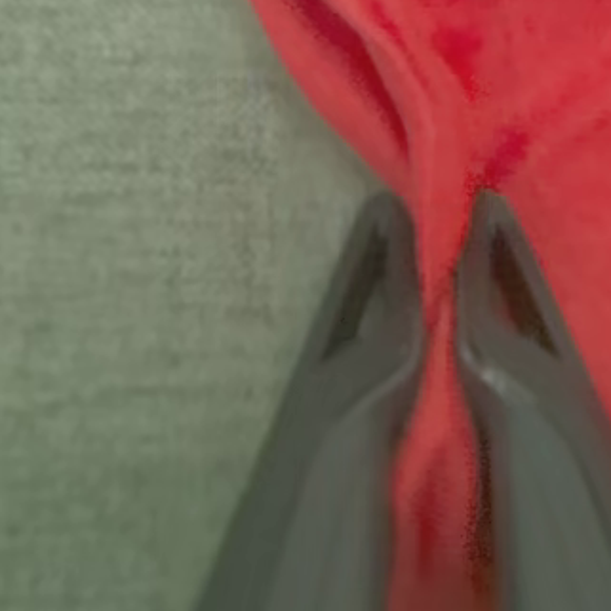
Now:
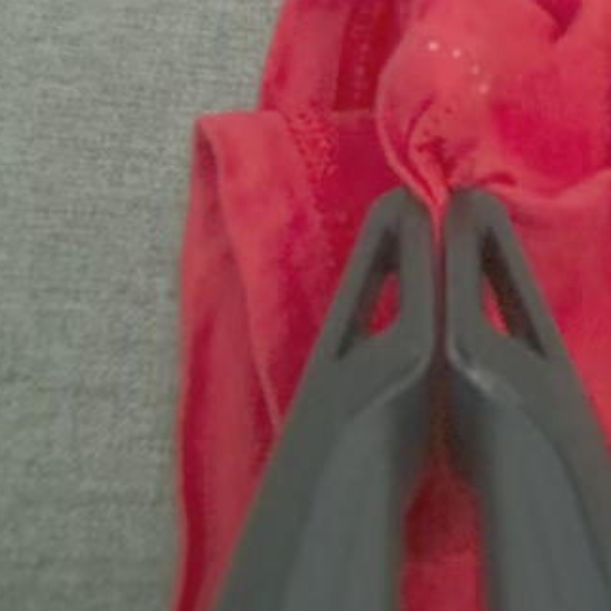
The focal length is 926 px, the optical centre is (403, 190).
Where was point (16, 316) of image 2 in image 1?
out of view
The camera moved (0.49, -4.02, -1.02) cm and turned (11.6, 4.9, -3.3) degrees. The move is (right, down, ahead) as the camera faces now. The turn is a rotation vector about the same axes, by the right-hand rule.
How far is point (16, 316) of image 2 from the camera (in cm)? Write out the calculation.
Match in image 1: out of view, so can't triangulate
Estimated depth ≈ 12.4 cm
